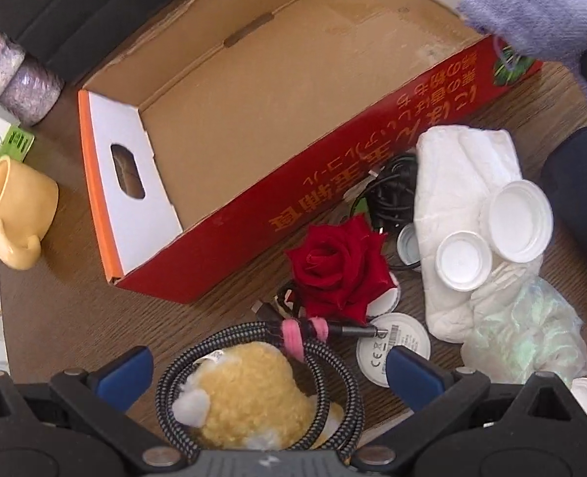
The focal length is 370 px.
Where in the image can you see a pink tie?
[297, 332]

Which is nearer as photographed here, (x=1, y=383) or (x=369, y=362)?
(x=1, y=383)

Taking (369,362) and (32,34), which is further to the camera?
(32,34)

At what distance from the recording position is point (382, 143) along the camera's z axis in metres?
0.196

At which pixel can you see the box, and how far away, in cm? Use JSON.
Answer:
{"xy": [233, 94], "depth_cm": 30.3}

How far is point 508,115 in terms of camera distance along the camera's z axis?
0.686 ft

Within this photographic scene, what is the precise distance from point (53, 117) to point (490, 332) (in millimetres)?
589

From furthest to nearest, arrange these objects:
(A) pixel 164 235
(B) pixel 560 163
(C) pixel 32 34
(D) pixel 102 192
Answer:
(C) pixel 32 34, (A) pixel 164 235, (D) pixel 102 192, (B) pixel 560 163

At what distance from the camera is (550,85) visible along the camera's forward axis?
20.4cm

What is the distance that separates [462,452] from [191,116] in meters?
0.324

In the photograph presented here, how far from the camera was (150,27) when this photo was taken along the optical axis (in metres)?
0.427

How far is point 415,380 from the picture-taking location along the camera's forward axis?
110 mm

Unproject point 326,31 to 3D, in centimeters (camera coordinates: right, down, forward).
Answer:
(3.2, -18.5, 29.0)

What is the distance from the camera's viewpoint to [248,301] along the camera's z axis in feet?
0.765

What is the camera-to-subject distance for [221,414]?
121 millimetres

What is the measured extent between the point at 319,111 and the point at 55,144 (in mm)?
378

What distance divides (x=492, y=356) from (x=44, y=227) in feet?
1.408

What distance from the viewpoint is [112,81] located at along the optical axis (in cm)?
29.9

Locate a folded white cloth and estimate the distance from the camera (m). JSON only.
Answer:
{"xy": [459, 167], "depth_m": 0.179}

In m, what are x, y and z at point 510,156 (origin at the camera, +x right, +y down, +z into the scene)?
(0.120, -0.047, 0.173)
